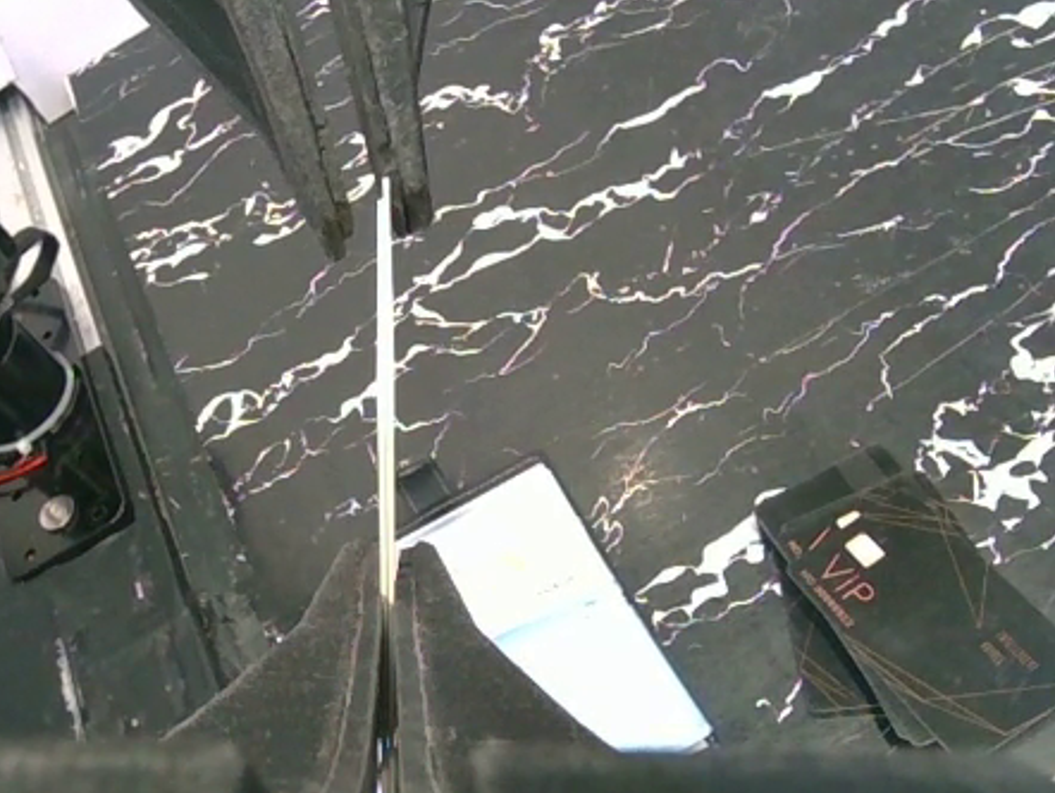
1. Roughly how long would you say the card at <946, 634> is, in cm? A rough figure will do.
About 9 cm
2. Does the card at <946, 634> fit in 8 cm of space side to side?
Yes
